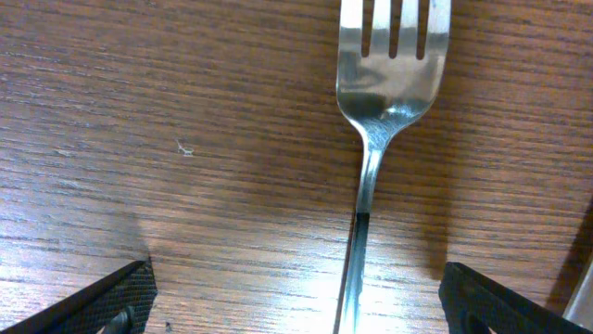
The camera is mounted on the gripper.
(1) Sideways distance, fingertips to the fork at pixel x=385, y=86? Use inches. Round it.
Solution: Close to 1 inch to the right.
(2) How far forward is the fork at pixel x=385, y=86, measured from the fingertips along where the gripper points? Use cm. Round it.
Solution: Around 1 centimetre forward.
